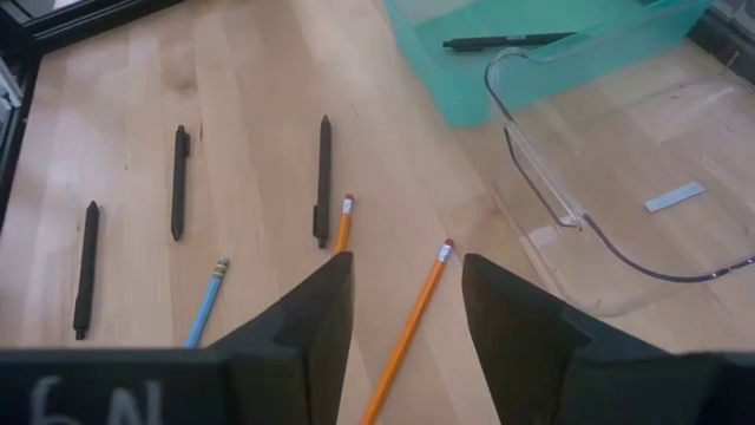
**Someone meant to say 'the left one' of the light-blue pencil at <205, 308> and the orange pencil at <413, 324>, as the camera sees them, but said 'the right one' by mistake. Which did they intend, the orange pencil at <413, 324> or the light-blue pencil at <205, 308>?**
the light-blue pencil

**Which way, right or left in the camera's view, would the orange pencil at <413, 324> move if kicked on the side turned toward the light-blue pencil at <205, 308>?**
right

